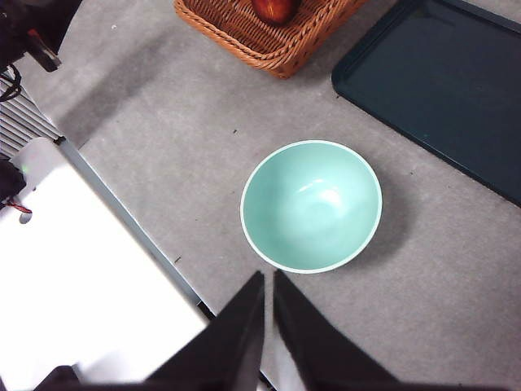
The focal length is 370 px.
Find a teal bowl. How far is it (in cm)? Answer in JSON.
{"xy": [312, 199], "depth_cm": 36.6}
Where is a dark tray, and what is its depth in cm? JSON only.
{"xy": [435, 71], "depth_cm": 38.1}
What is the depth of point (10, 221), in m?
0.47
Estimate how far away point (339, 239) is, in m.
0.34
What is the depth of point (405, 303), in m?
0.31
